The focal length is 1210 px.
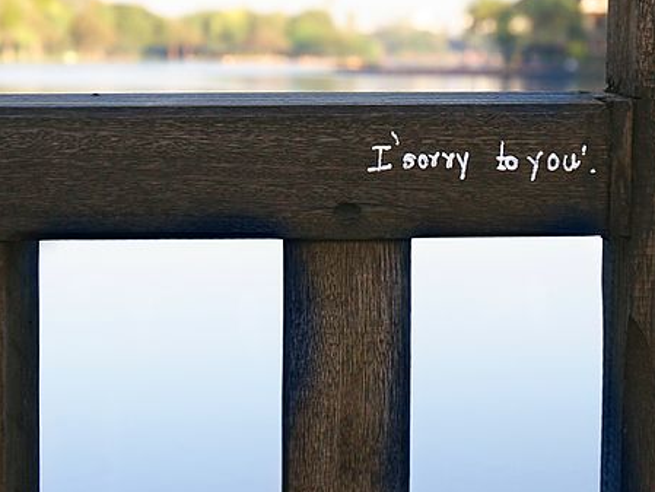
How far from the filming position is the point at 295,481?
1.41 meters

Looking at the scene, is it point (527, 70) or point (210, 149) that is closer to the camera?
point (210, 149)

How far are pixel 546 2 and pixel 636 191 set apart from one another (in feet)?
165

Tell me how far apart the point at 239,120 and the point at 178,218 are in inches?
4.9

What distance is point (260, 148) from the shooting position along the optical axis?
1310 mm

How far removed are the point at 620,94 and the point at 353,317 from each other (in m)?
0.41

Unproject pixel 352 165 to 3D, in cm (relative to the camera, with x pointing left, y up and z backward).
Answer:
(-3, 9, -132)

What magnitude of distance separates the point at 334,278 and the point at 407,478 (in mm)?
254

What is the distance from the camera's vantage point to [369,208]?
1.32 m

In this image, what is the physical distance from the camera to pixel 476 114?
1317 mm

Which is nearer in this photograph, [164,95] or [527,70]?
[164,95]

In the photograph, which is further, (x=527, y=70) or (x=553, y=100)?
(x=527, y=70)

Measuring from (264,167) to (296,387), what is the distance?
10.4 inches

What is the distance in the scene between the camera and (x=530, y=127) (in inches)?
52.2

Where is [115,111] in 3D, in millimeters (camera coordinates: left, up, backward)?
(229, 146, -1306)

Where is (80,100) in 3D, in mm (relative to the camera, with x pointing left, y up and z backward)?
(278, 165, -1358)

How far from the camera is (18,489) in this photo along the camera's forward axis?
4.69 ft

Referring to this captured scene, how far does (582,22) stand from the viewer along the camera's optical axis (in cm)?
4898

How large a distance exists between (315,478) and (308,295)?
8.4 inches

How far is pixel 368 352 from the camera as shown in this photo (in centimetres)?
138

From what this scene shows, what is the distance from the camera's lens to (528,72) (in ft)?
149
